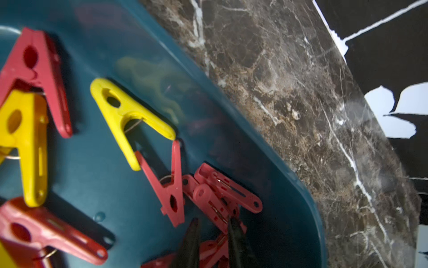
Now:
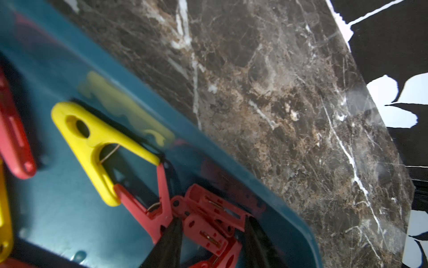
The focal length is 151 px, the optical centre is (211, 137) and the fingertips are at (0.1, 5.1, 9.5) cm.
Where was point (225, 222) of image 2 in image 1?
[231, 202]
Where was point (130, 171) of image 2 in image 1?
[148, 144]
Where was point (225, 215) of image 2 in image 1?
[232, 192]
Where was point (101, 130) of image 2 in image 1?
[129, 102]
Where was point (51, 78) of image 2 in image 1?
[92, 59]
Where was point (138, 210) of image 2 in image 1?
[154, 177]
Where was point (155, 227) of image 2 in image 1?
[165, 196]
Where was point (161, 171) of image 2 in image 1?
[176, 145]
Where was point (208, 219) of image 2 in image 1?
[215, 193]
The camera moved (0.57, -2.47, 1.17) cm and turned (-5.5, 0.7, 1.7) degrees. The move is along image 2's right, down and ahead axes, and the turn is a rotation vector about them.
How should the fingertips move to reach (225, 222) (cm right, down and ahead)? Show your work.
Match in image 1: (231, 202)
Lens distortion: small
With the camera's turn undone = (231, 202) rotated by (5.5, -0.7, -1.7) degrees = (230, 185)
Shift in y = 185 - 222 = -37 px
Pixels from centre = 185 - 137 = 48 px
Depth = (focal length * move down - pixels from centre * move ahead) / shift = (151 * (-2.47) - 48 * 1.17) / (-37) = (-372.97 - 56.16) / (-37) = -429.13 / (-37) = 11.6 cm
Right of the camera: about 1.1 cm
Down from the camera: about 6.1 cm
From the fingertips = (right, down, depth) - fingertips = (1.1, 6.1, 11.6) - (0.1, 5.1, 9.5) = (1.0, 1.0, 2.1) cm
Between the fingers? no
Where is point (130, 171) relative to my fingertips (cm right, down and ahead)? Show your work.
Match in image 1: (148, 144)
Lens distortion: small
With the camera's turn undone = (148, 144) rotated by (5.5, -0.7, -1.7) degrees = (146, 131)
Shift in y = 131 - 171 = -40 px
Pixels from centre = 131 - 137 = -6 px
Depth = (focal length * move down - pixels from centre * move ahead) / shift = (151 * (-2.47) - (-6) * 1.17) / (-40) = (-372.97 - (-7.02)) / (-40) = -365.95 / (-40) = 9.1 cm
Right of the camera: about -4.9 cm
Down from the camera: about 1.9 cm
From the fingertips = (right, down, depth) - fingertips = (-4.9, 1.9, 9.1) - (0.1, 5.1, 9.5) = (-5.0, -3.2, -0.4) cm
Between the fingers? no
